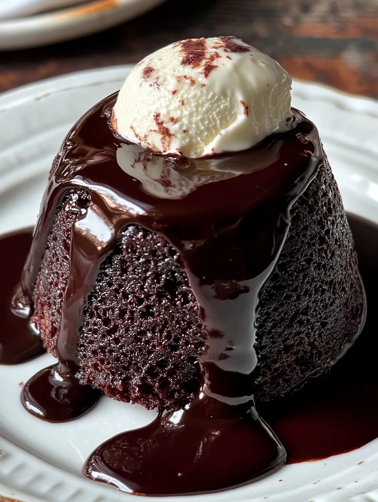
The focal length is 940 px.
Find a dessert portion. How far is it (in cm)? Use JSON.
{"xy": [190, 265], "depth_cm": 21.7}
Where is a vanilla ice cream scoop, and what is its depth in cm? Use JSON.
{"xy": [203, 98], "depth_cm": 22.2}
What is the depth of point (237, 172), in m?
0.221
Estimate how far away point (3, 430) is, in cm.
23.8
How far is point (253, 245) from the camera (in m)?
0.217
